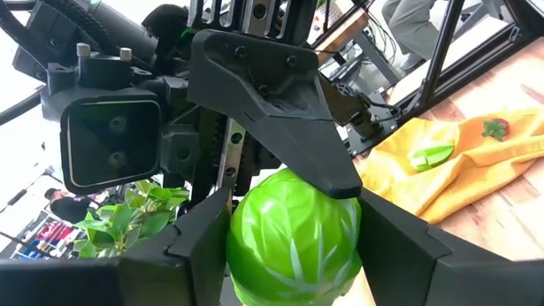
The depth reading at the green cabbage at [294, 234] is 3in.
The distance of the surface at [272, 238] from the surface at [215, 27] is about 4in.
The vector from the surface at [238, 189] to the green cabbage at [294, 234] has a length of 3in.
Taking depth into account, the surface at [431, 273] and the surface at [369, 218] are 1in apart.
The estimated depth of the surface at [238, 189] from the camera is 6in.
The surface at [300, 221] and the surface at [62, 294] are 2in apart.
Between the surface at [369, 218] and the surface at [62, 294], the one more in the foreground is the surface at [62, 294].
